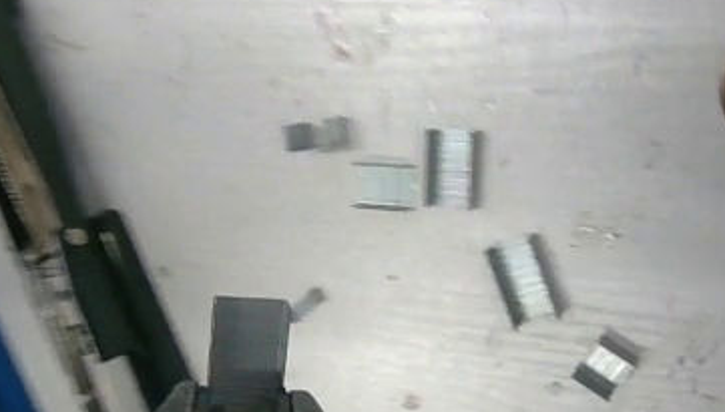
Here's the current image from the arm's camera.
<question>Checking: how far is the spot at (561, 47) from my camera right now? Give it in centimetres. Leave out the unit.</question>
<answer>23.6</answer>
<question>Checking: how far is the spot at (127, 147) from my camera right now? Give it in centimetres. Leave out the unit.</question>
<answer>28.9</answer>
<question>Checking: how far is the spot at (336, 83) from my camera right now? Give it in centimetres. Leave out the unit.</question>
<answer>25.9</answer>
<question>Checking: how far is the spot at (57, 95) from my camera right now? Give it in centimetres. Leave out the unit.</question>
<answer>29.5</answer>
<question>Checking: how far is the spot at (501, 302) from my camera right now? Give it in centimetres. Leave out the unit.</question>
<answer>25.1</answer>
